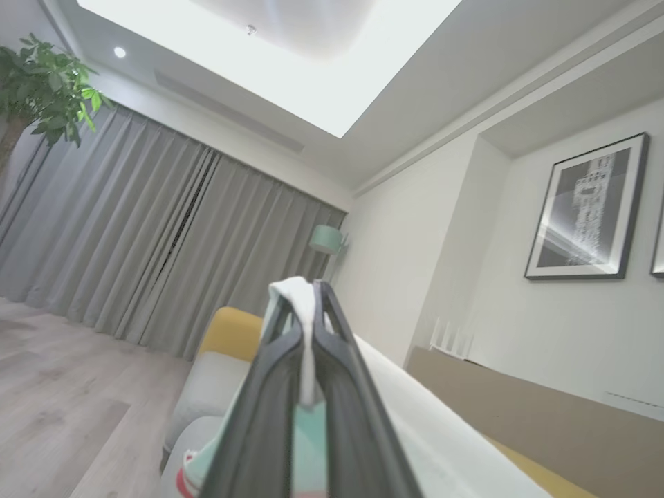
(1) What distance is point (147,25) from the camera at? No need to be exact.
Solution: 2.5 m.
(2) Point (277,202) closer than 3 m to the lens?
Solution: No.
(3) Need depth of point (43,332) from the camera. No need to be exact.
Solution: 2.2 m.
(4) How far does the camera sit from point (402,109)? No need to be exact.
Solution: 2.5 m.
(5) Give me the depth of point (454,183). No need to be exact.
Solution: 2.1 m.
(6) Estimate the camera's range to point (339,68). No need to be exact.
Solution: 2.3 m.
(7) Tell me how far into the scene point (646,319) sits, measured from the camera. No need to be exact.
Solution: 1.1 m.
